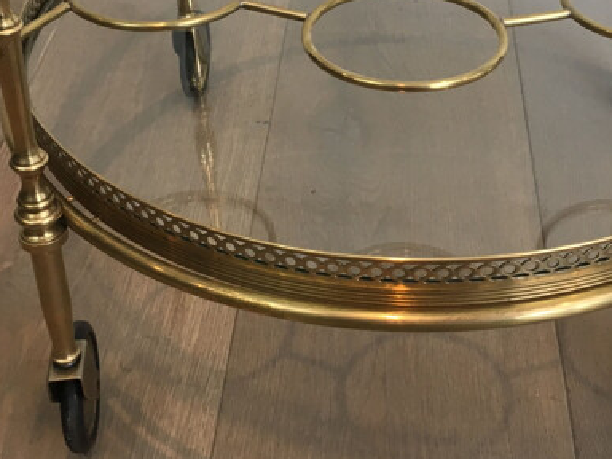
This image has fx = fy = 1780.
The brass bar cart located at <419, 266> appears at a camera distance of 33 inches.
